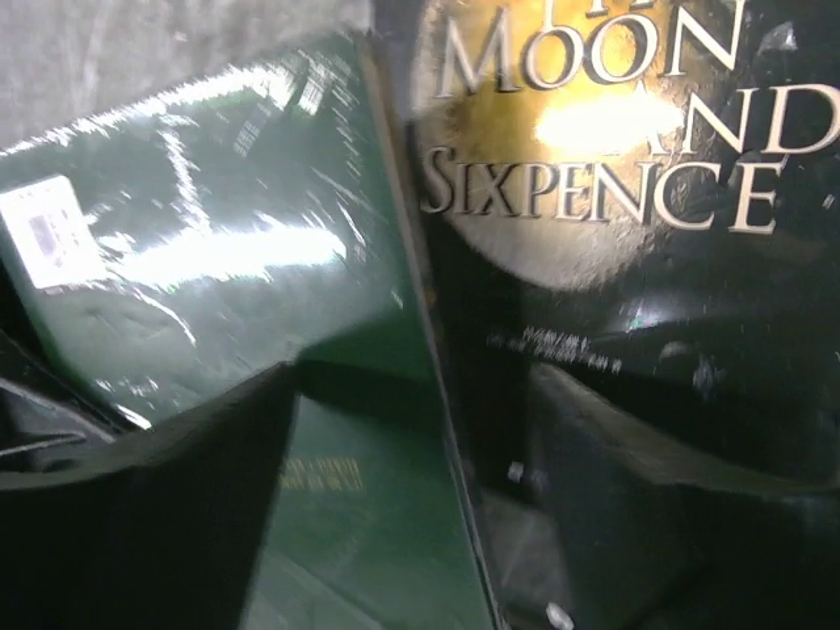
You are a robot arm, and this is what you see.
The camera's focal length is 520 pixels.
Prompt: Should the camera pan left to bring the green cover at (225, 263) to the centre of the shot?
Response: yes

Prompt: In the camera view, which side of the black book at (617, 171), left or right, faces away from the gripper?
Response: right

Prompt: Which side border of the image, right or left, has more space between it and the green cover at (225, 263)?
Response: right

